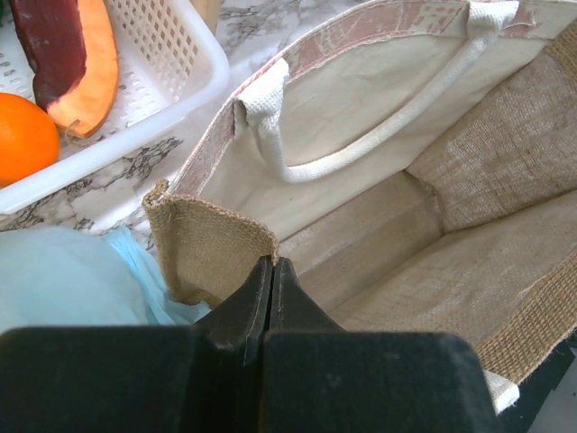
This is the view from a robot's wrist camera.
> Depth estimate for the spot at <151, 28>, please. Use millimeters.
The spot at <151, 28> sits about 339 mm away.
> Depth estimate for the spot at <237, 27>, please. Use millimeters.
The spot at <237, 27> sits about 435 mm away.
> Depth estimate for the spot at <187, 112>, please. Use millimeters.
The spot at <187, 112> sits about 288 mm away.
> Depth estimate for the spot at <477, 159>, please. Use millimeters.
The spot at <477, 159> sits about 350 mm away.
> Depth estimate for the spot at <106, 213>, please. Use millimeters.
The spot at <106, 213> sits about 345 mm away.
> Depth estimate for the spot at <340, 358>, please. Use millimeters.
The spot at <340, 358> sits about 32 mm away.
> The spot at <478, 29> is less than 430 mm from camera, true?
Yes
